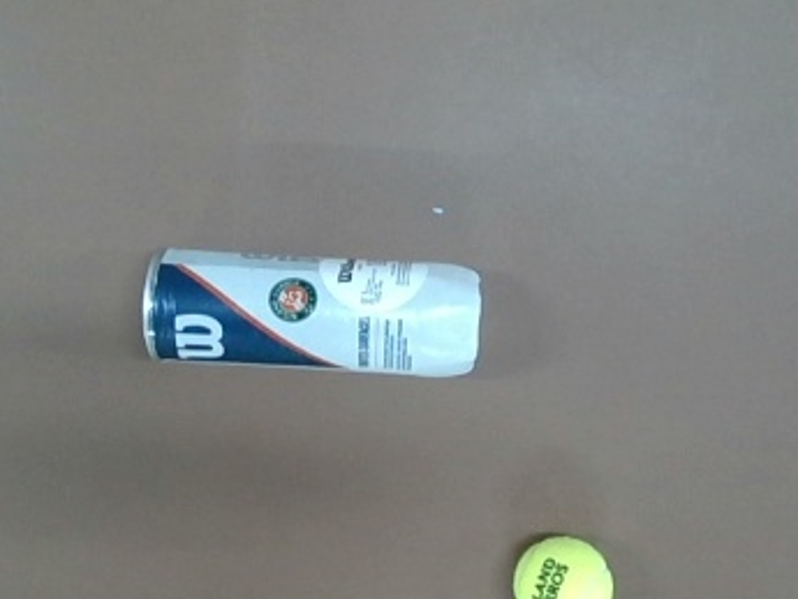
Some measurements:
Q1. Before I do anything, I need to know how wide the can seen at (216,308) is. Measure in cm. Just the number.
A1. 7.0

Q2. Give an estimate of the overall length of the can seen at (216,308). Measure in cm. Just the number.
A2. 21.1

